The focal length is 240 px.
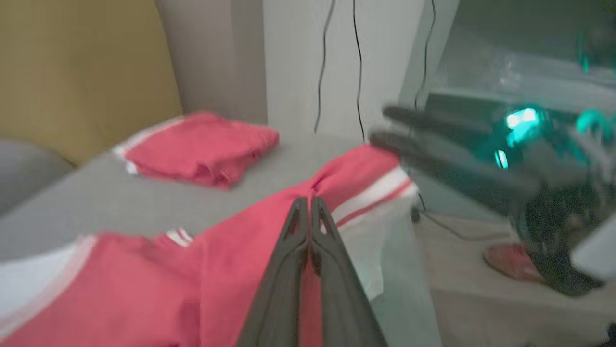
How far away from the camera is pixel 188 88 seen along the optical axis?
0.690 m

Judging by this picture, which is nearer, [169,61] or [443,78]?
[169,61]

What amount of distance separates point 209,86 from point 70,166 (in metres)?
0.387

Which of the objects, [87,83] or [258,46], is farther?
[258,46]

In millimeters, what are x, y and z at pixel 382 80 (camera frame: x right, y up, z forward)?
(256, 353, 797)

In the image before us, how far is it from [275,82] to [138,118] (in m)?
0.496

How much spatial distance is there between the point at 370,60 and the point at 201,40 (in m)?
0.515

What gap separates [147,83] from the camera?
54.3cm

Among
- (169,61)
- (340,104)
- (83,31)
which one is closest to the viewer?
(83,31)

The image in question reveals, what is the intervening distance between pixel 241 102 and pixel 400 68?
0.525m

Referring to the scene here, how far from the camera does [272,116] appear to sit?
95.5 cm

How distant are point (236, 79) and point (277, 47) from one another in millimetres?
263

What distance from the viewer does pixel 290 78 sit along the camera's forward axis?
34.01 inches

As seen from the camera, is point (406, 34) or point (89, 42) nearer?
point (89, 42)

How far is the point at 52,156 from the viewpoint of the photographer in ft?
1.624

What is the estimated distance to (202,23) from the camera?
59.3cm

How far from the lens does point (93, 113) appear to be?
17.80 inches

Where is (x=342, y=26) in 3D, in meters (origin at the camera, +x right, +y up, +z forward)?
(0.109, 0.495, 0.731)

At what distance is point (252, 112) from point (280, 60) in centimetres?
23.3

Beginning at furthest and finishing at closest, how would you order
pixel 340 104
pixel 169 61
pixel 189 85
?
pixel 340 104, pixel 189 85, pixel 169 61

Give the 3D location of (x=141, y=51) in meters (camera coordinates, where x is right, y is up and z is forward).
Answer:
(-0.375, 0.298, 0.514)

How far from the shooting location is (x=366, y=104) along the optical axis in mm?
855

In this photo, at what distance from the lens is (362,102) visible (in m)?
0.856
